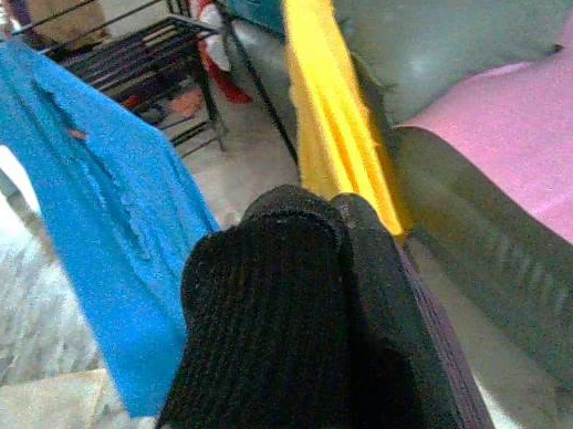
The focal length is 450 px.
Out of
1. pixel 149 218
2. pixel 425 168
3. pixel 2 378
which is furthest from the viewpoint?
pixel 2 378

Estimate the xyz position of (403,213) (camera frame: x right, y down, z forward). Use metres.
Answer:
(0.209, -0.001, 0.801)

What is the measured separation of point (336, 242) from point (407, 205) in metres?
0.738

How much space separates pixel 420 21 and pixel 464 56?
0.299ft

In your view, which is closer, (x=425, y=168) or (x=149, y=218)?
(x=149, y=218)

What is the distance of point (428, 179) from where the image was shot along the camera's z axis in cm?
68.5

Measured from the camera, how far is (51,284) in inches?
50.75

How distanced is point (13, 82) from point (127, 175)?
14.6cm

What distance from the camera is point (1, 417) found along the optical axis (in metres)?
1.009

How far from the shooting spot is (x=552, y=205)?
527mm

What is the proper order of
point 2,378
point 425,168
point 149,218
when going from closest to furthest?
1. point 149,218
2. point 425,168
3. point 2,378

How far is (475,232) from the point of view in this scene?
2.086 feet

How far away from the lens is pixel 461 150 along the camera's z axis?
605 mm

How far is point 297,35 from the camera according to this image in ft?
1.862

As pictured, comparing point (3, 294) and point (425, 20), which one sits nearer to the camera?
point (425, 20)

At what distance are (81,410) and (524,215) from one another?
94.4 cm

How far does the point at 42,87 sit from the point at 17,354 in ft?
3.087

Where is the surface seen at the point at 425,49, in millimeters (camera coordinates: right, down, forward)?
(222, -264, 704)

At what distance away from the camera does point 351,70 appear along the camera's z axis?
71.9 centimetres

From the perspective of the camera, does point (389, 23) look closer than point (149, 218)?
No

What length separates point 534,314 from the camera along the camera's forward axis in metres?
0.616

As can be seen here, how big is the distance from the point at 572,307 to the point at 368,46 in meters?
0.473

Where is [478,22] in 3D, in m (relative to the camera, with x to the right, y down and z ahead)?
(0.317, -0.316, 0.725)
